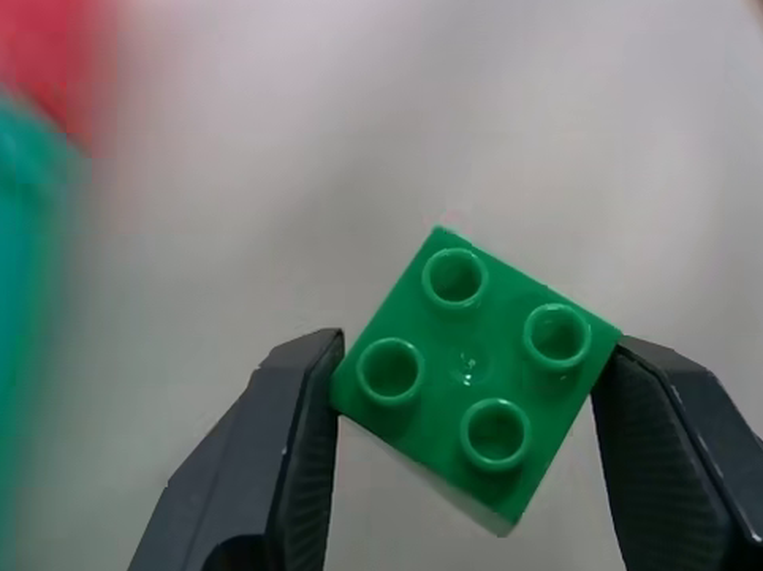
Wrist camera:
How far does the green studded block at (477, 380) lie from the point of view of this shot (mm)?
~87 millimetres

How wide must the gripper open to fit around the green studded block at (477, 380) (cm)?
~3.2 centimetres

